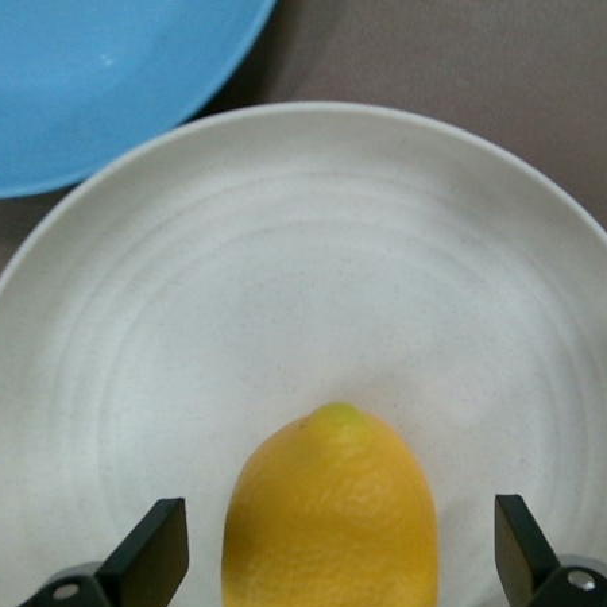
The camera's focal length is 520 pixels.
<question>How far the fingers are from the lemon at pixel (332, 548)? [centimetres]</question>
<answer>3.2 cm</answer>
